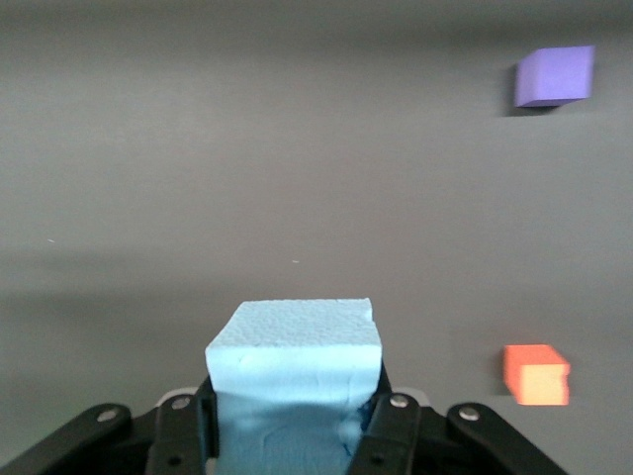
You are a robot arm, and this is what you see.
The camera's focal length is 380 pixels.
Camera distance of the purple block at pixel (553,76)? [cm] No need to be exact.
46 cm
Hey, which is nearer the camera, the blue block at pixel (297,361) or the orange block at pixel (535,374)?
the blue block
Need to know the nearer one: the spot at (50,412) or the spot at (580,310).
the spot at (580,310)
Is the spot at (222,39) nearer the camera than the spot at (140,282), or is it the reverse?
the spot at (222,39)
